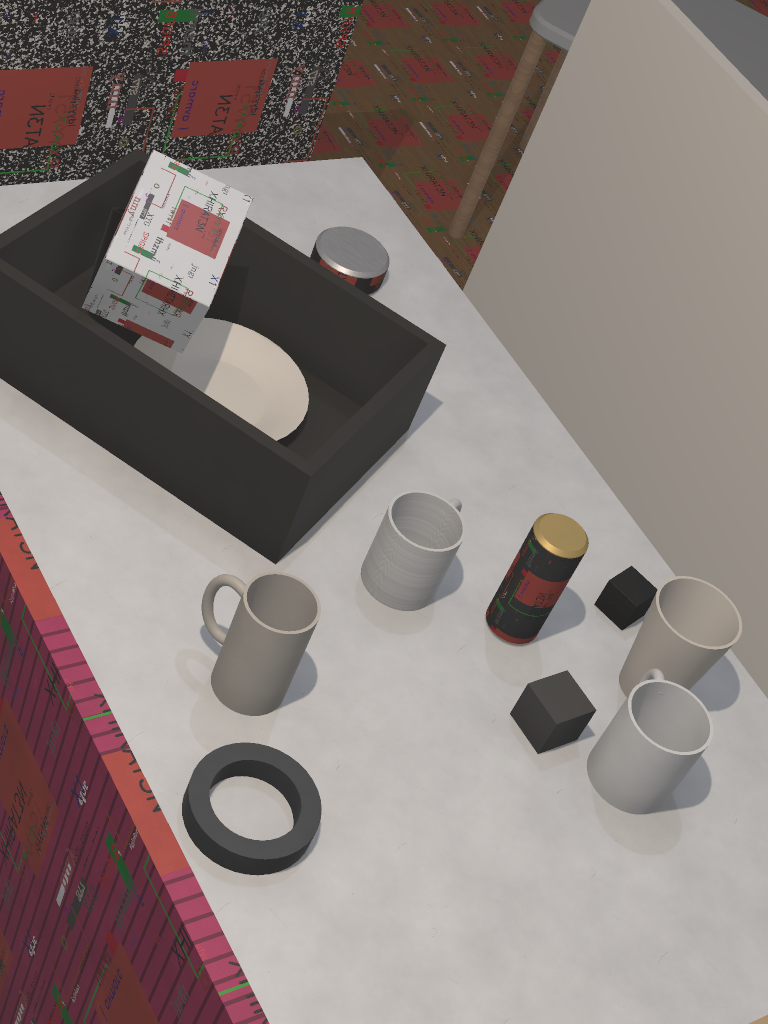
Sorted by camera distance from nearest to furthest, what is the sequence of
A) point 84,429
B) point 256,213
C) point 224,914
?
point 224,914 → point 84,429 → point 256,213

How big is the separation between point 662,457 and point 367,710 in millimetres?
762

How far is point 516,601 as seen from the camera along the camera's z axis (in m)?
1.585

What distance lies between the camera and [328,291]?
1.724 m

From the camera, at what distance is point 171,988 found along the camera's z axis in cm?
104.6

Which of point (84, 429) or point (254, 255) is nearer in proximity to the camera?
point (84, 429)

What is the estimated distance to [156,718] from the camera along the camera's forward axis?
1443 mm

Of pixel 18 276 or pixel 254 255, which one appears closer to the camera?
pixel 18 276

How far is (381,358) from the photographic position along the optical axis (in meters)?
1.735

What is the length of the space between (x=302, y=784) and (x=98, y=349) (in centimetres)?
44.4

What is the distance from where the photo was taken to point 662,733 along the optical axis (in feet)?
5.118

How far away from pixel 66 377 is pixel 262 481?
217 mm

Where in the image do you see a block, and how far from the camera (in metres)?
(626, 597), 1.661 metres

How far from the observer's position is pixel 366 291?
190.4 cm

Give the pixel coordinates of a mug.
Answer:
(640,761)

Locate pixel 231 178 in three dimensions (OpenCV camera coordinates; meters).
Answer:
(-0.175, -0.383, 1.986)

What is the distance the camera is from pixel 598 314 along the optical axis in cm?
219.7

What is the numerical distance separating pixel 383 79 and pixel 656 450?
155.9 centimetres

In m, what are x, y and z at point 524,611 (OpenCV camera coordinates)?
(0.129, 0.091, 1.588)
